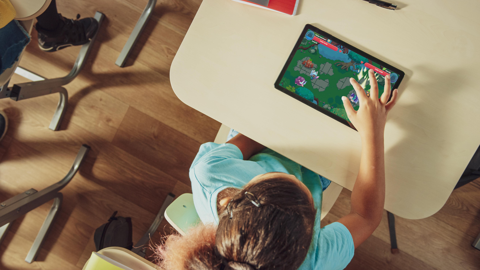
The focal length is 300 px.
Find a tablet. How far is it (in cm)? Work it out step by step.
Pixel: (331, 73)
Endpoints: (283, 67), (400, 81)
Span in pixels = sqrt((400 - 283)^2 + (81 - 67)^2) = 118 px
Physical span ≈ 25.7 cm
Depth = focal length * physical span / span in pixels = 300 * 25.7 / 118 = 65.3 cm
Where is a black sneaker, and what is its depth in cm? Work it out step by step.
Pixel: (67, 33)
Endpoints: (38, 42), (98, 25)
Span in pixels = sqrt((98 - 38)^2 + (42 - 25)^2) = 62 px
Physical span ≈ 21.5 cm
Depth = focal length * physical span / span in pixels = 300 * 21.5 / 62 = 104.0 cm
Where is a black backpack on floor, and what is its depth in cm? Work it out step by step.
Pixel: (114, 233)
Endpoints: (94, 241), (131, 226)
Span in pixels = sqrt((131 - 94)^2 + (241 - 226)^2) = 40 px
Physical span ≈ 12.6 cm
Depth = focal length * physical span / span in pixels = 300 * 12.6 / 40 = 94.5 cm
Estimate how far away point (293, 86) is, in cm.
64.9
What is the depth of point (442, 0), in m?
0.650
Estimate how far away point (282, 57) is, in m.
0.657
